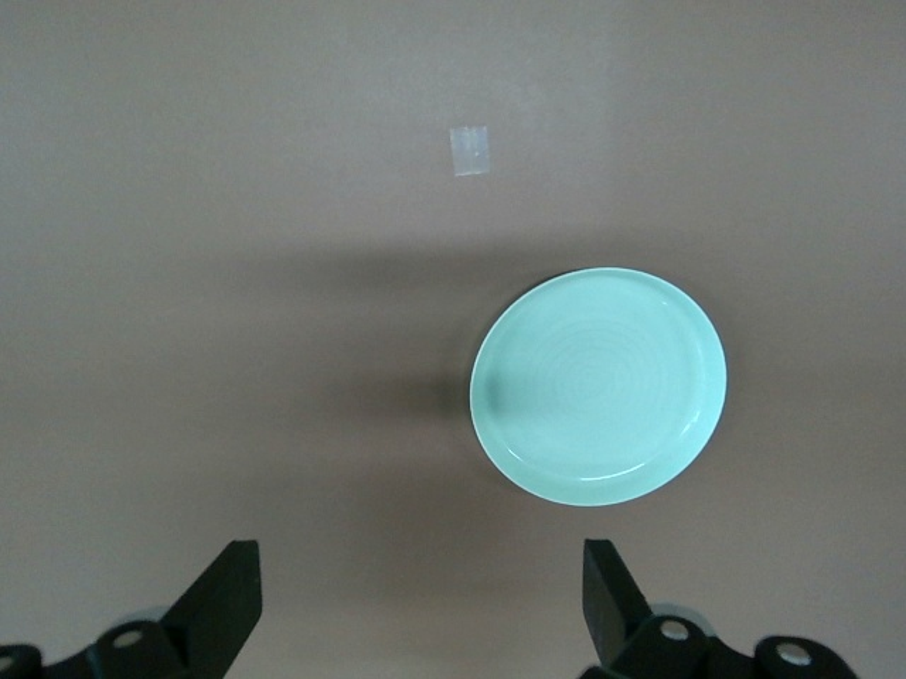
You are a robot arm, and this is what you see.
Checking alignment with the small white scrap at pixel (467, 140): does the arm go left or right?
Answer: Right!
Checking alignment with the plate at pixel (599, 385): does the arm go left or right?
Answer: Right!
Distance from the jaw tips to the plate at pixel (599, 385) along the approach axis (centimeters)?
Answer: That'd be 24.5 centimeters.
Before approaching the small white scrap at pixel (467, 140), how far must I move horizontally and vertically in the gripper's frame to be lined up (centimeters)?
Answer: It's 1.7 centimeters right and 17.8 centimeters up.
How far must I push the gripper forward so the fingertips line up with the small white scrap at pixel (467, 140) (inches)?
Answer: 8.2 inches forward.
